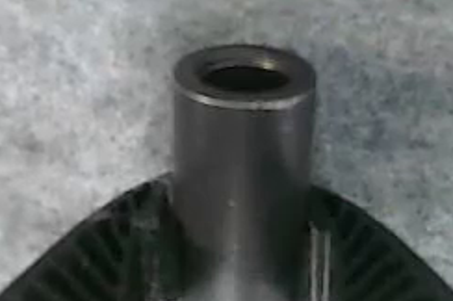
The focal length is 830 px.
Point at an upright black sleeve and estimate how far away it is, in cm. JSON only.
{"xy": [242, 166], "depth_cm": 10.2}
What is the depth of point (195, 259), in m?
0.11
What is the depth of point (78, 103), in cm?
12.0
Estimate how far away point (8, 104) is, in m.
0.12
